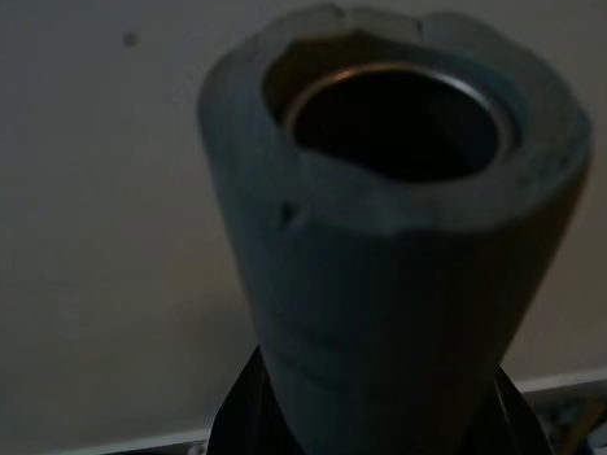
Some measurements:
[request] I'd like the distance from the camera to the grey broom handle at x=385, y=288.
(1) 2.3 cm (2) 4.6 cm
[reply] (2)
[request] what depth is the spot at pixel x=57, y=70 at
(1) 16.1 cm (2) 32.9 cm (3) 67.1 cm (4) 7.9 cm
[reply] (2)
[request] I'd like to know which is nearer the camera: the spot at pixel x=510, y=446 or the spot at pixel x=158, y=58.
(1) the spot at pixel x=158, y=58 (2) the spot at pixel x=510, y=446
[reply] (2)
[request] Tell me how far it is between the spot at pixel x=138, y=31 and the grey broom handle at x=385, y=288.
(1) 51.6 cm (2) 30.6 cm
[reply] (2)
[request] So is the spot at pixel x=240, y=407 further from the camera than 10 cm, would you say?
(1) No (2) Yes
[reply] (1)
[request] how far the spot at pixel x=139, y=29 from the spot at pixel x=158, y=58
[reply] 1.9 cm
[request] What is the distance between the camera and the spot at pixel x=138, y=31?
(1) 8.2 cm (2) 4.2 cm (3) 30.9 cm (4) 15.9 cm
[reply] (3)
